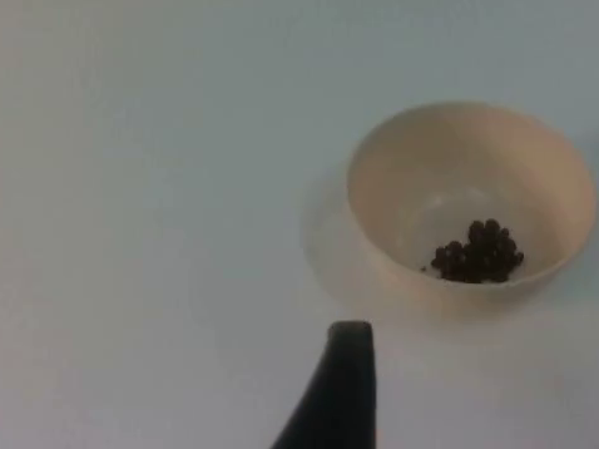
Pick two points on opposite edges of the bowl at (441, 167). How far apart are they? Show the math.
True size: about 14.4 cm
Edge pixels: (348, 197), (595, 197)
Size in the image = 595 - 348 = 247 px
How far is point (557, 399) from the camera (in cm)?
43.1
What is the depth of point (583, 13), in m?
0.67
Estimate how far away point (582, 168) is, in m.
0.46
